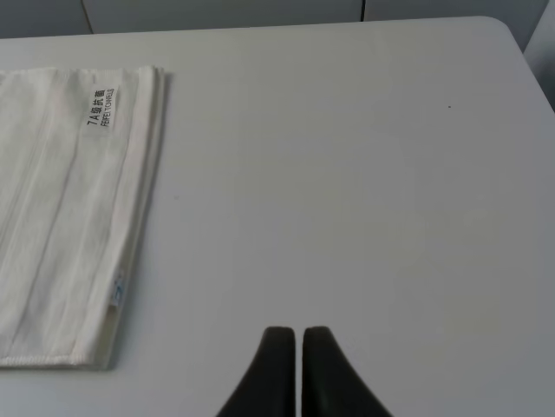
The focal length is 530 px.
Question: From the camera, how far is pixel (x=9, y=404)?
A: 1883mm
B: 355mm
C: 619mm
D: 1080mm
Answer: B

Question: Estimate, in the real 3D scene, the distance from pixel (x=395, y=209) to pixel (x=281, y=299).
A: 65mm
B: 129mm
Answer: B

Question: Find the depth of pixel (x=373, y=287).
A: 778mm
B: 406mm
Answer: B

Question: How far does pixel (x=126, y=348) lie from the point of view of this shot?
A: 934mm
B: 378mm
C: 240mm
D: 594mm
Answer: B

